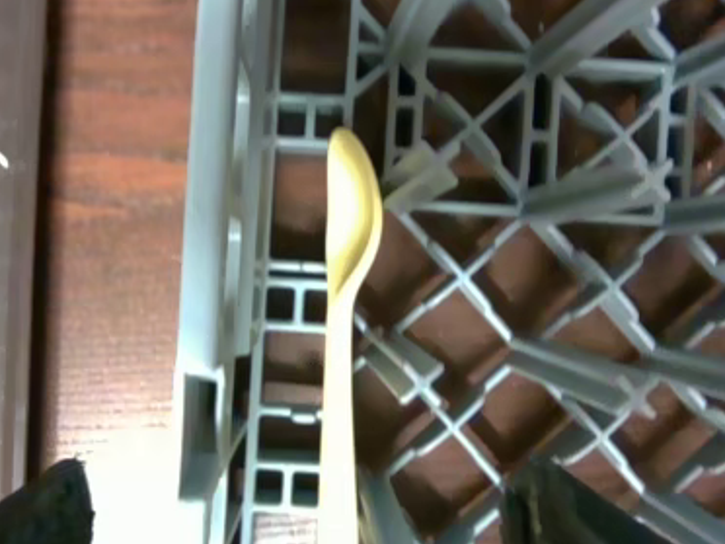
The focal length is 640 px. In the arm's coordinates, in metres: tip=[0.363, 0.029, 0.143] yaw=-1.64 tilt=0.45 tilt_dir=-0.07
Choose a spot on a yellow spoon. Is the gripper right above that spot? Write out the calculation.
Yellow spoon: pixel (355, 201)
Going straight down, the gripper lands at: (292, 378)
Error right in the picture ≈ 0.021 m
Error up in the picture ≈ 0.063 m
Picture right, in the arm's axes = (cos(yaw), sin(yaw)) = (cos(-1.64), sin(-1.64)) = (-0.069, -0.998)
Picture up, in the arm's axes = (-sin(yaw), cos(yaw)) = (0.998, -0.069)
Move = error right × picture right + error up × picture up = 0.021 × (-0.069, -0.998) + 0.063 × (0.998, -0.069) = (0.061, -0.025) m
New position = tip + move = (0.363, 0.029) + (0.061, -0.025) = (0.424, 0.004) m
Distance to move = √(0.061² + (-0.025)²) = 0.066 m
Lined up (within 0.02 m)? 0.066 ≥ 0.02, so no
